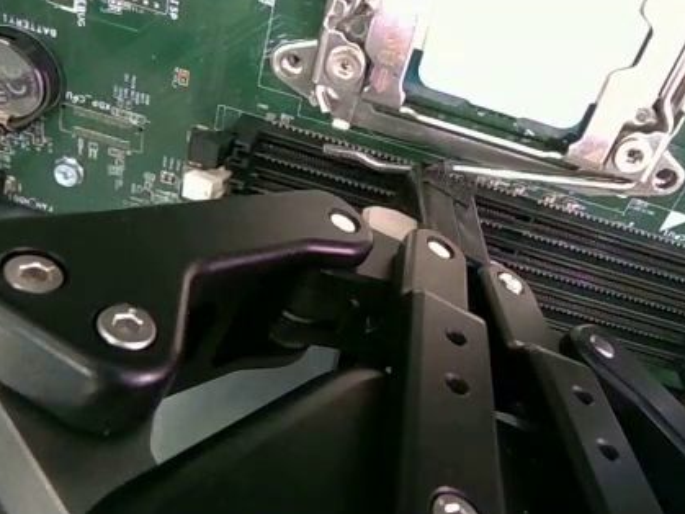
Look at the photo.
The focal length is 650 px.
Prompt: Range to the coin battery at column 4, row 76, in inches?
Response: The camera is separated from the coin battery at column 4, row 76 by 6.2in.

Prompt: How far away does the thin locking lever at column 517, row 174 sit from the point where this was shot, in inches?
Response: From the viewpoint of this photo, the thin locking lever at column 517, row 174 is 6.1in away.

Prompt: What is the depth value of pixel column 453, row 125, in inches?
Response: The camera sees pixel column 453, row 125 at a depth of 5.8in.

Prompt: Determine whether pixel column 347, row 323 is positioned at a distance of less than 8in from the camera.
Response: Yes.

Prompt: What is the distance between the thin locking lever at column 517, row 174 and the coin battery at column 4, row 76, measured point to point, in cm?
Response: The segment joining the thin locking lever at column 517, row 174 and the coin battery at column 4, row 76 has a length of 12.5cm.

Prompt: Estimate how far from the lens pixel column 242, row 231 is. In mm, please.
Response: Looking through the camera, pixel column 242, row 231 is about 99mm away.

